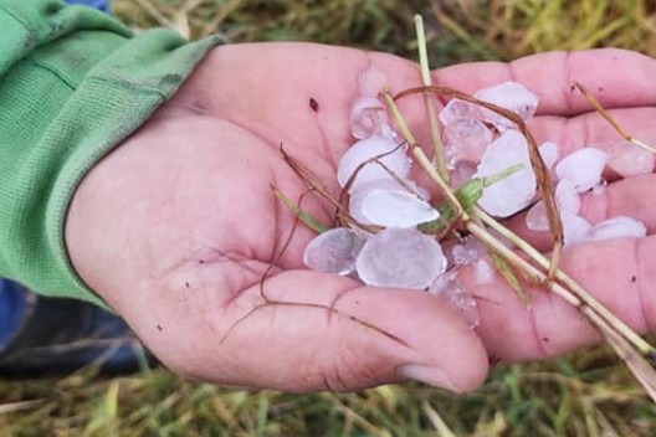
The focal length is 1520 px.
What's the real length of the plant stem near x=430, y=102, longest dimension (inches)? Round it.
2 inches
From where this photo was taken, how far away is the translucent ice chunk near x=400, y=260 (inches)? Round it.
14 inches
